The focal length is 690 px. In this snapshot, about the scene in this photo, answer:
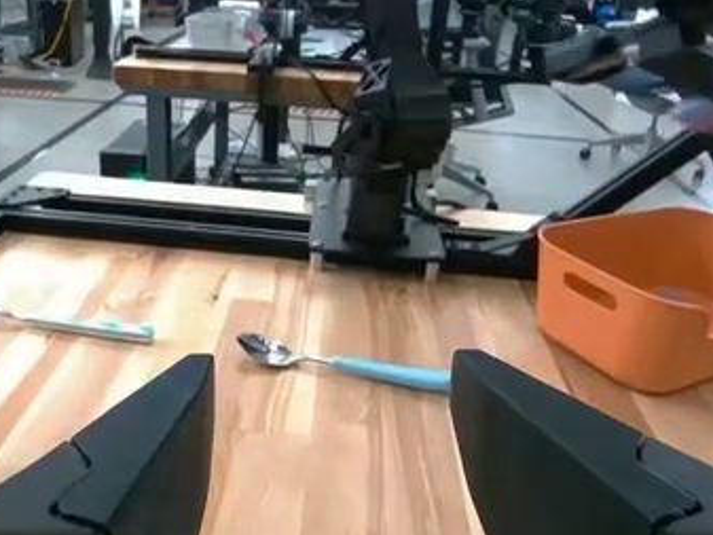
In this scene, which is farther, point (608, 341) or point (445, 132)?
point (445, 132)

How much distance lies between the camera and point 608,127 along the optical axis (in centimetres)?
434.5

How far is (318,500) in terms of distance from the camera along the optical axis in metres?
0.372

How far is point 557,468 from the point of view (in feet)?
0.254

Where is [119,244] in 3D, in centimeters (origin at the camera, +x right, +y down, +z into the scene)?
(-22.9, -2.2, 63.9)

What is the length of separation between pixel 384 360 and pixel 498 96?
2910 mm

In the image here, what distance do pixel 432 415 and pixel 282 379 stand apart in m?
0.103

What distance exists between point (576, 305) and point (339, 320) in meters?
0.176

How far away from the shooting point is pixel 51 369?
45.1 centimetres

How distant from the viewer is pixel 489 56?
1.932 meters

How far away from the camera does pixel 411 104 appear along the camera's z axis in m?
0.586

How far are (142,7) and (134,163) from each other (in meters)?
4.077

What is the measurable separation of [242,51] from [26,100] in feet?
11.199

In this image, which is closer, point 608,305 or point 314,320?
point 608,305

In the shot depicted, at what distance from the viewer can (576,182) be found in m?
3.396

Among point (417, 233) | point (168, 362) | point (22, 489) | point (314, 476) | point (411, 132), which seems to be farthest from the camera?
point (417, 233)

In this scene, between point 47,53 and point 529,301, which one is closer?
point 529,301

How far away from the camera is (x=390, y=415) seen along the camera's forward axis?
44.9 centimetres

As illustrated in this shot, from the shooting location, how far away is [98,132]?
12.948ft

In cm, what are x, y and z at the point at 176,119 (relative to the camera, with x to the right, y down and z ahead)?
(-49.1, -40.3, 182.3)

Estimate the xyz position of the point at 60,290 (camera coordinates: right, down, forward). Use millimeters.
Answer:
(-246, 19, 546)

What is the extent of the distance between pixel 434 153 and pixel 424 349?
0.195 m

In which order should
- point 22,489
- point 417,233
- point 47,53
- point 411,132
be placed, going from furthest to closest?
point 47,53
point 417,233
point 411,132
point 22,489
